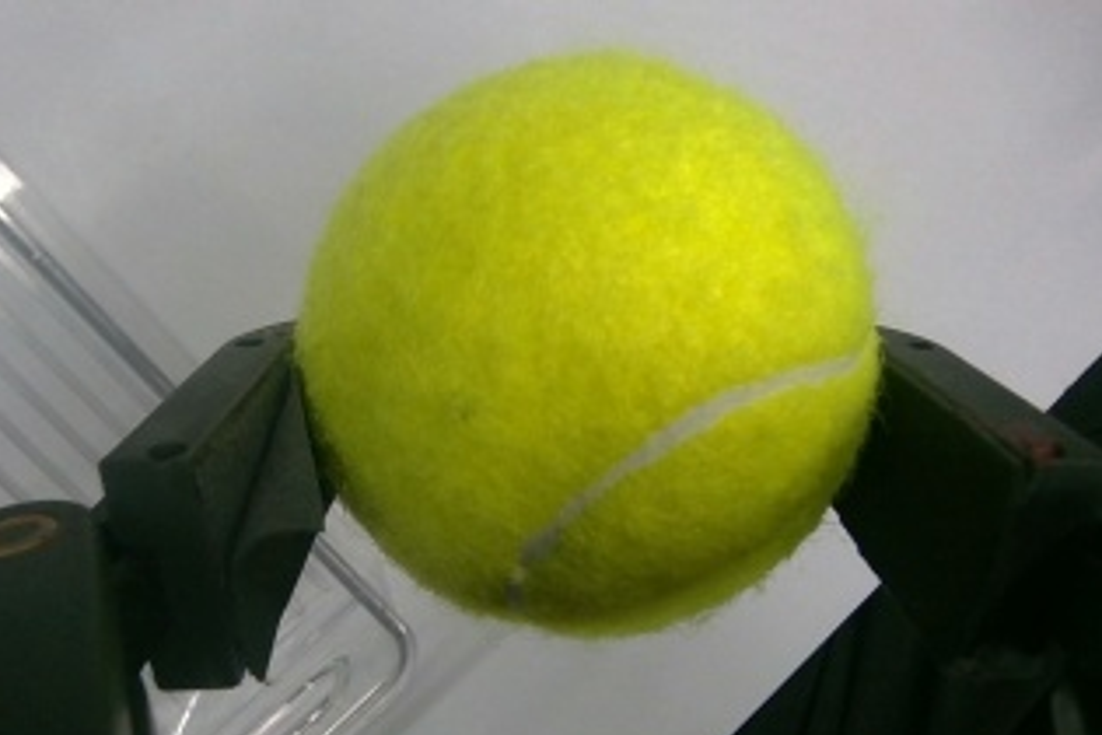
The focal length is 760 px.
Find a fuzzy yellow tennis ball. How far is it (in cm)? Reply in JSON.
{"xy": [585, 337], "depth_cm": 5.8}
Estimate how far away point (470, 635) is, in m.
0.241
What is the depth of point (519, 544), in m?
0.066
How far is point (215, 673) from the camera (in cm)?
7.9
